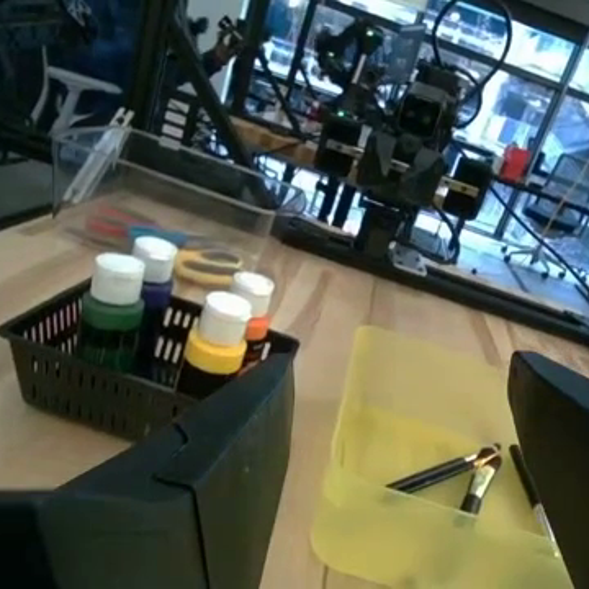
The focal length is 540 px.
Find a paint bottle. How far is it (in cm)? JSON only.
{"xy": [215, 349], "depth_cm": 29.9}
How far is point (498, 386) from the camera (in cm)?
43.3
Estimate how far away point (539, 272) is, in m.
4.69
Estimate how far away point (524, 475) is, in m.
0.41
